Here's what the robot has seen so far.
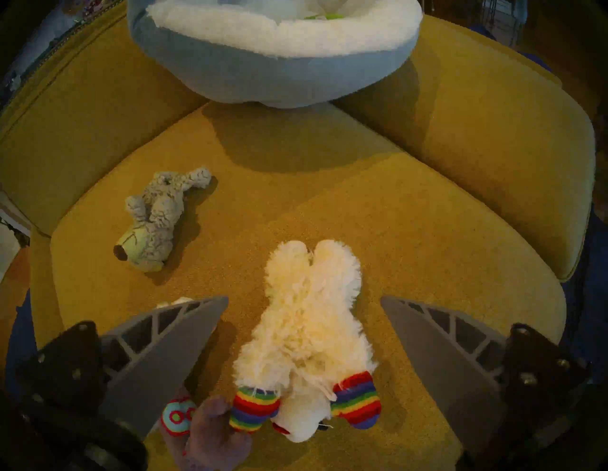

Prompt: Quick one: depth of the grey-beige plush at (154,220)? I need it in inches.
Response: 9.3 in

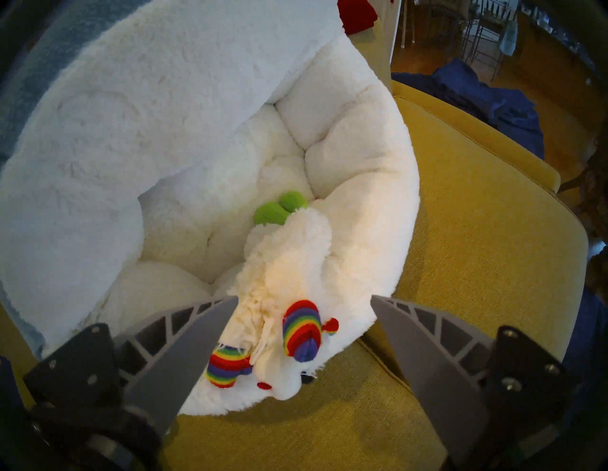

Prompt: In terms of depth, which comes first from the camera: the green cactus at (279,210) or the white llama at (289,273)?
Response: the white llama

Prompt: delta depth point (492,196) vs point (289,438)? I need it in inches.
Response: 6.7 in

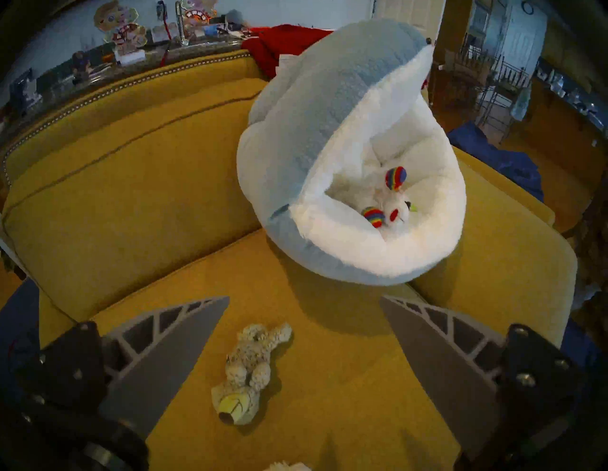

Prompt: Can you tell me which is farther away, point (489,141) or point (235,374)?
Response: point (489,141)

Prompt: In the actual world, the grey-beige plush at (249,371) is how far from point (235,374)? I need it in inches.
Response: 1.0 in

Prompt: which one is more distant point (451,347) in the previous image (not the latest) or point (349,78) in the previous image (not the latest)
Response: point (349,78) in the previous image (not the latest)

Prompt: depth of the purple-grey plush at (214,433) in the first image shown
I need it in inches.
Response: 4.9 in

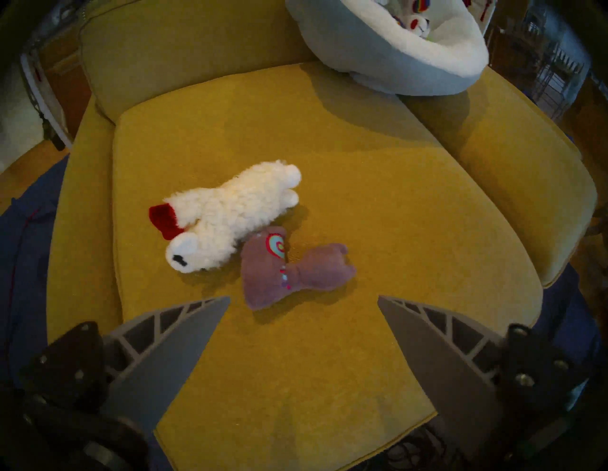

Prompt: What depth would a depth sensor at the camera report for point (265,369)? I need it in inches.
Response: 8.6 in

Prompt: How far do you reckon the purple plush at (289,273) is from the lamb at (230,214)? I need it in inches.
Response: 3.2 in

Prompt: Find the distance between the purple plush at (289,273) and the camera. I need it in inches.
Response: 8.7 in

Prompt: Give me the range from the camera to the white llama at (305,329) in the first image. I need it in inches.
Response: 6.1 in

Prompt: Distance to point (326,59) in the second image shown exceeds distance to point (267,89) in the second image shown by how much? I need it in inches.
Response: 3.6 in

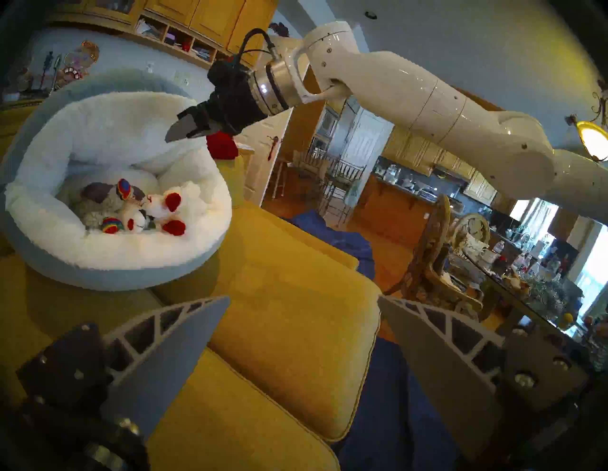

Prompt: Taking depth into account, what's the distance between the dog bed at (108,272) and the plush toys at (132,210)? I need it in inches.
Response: 4.2 in

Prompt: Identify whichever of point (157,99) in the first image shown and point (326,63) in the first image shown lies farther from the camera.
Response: point (157,99) in the first image shown

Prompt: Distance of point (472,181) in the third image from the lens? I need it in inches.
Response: 26.1 in

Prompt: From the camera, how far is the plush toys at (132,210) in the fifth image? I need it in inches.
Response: 12.9 in

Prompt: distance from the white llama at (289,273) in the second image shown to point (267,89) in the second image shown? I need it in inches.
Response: 6.7 in

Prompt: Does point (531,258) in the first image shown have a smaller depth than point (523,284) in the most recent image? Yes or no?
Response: yes

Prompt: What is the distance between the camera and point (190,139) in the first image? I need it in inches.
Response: 13.8 in

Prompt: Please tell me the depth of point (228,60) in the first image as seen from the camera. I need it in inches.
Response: 7.9 in

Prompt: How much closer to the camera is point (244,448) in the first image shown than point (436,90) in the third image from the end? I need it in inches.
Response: 107.2 in

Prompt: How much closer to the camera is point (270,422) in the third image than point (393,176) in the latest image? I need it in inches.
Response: 153.3 in

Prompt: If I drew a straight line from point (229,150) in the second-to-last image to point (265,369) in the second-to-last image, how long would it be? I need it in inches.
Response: 11.5 in

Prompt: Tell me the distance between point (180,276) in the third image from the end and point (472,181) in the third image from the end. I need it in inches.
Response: 32.7 in

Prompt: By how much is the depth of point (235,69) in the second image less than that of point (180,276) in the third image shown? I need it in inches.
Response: 10.5 in

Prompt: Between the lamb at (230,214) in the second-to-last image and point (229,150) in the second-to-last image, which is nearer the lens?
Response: the lamb at (230,214) in the second-to-last image

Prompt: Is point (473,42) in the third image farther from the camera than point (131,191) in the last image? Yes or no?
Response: yes

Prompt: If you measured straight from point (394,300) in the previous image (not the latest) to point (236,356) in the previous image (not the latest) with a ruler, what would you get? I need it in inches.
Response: 7.3 in

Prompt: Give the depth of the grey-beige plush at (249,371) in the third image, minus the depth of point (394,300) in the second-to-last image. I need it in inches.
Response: 6.8 in

